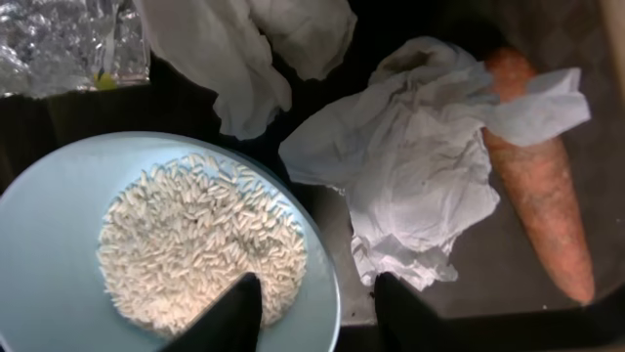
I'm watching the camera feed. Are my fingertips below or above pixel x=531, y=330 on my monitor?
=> above
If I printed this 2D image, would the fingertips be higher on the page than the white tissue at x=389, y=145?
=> no
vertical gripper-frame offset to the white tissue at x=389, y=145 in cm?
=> 3.5 up
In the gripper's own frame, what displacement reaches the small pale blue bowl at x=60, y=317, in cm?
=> 10.1 to the left, 3.3 down, 1.7 forward
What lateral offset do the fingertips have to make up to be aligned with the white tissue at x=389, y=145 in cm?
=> 2.5 to the right
